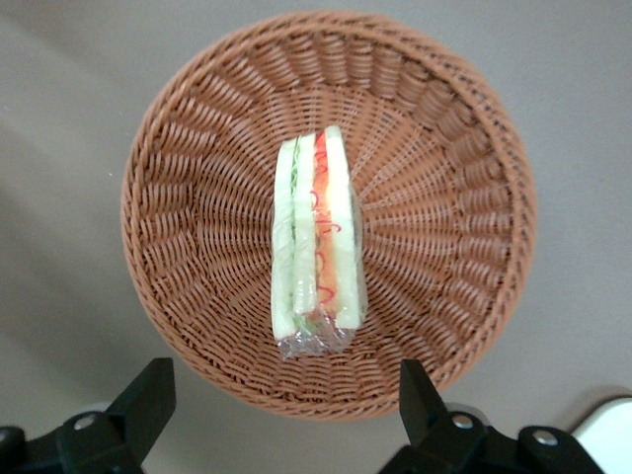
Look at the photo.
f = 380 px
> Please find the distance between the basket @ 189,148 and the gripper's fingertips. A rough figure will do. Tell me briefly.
Estimated at 20cm.
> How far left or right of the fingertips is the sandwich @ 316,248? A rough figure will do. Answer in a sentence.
I'd say 1cm right.
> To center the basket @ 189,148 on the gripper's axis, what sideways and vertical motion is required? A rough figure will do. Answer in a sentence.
You'd move 9cm left and 10cm up.
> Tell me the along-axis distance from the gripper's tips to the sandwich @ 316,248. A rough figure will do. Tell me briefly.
7cm.
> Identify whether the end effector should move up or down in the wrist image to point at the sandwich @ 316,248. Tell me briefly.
Up, in the image.
